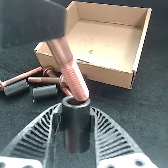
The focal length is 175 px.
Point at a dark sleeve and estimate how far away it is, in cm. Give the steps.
Pixel: (76, 128)
Opposite edges: (73, 153), (76, 101)
Apparent span = √((76 − 73)² + (153 − 101)²) = 52 px
Actual span ≈ 3.8 cm
Distance = focal length × actual span ÷ apparent span = 175 × 3.8 ÷ 52 = 12.8 cm
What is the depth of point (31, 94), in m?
0.290
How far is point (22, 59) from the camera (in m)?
0.358
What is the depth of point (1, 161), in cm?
7.5
